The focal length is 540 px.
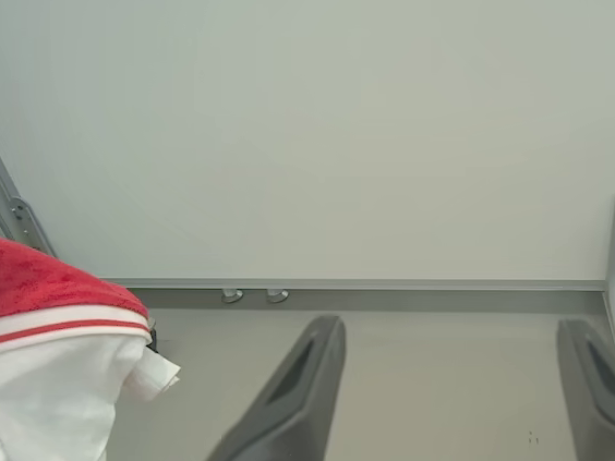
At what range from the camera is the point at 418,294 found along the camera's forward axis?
0.90 m

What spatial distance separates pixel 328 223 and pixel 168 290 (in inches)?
14.70

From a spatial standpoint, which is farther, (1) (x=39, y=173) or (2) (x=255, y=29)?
(1) (x=39, y=173)

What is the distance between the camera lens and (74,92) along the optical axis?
86.9 cm

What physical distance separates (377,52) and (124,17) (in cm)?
33.6

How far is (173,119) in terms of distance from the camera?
84.0 cm

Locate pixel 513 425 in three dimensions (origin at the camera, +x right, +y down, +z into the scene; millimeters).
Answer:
(261, 252, 633)

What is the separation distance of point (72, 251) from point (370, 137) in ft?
1.90

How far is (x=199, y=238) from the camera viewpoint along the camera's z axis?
93.5 cm

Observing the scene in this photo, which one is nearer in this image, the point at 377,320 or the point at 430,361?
the point at 430,361

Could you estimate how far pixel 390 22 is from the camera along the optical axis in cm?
67.7

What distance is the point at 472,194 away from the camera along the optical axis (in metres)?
0.74

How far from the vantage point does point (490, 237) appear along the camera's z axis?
2.510 ft

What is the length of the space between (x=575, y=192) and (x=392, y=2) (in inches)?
13.47

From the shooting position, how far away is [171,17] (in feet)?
2.52

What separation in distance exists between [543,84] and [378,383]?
467mm

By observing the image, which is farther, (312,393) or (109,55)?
(109,55)

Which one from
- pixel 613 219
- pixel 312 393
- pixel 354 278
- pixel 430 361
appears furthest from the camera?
pixel 354 278

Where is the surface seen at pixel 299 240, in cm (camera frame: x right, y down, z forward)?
(-1.0, 1.7, 87.6)

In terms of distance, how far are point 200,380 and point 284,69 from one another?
0.48 metres

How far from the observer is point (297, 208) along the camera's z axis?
0.85 meters

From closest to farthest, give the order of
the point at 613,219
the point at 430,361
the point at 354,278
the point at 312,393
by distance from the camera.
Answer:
the point at 312,393, the point at 613,219, the point at 430,361, the point at 354,278

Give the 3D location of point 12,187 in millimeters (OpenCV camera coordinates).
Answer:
(-464, -63, 987)
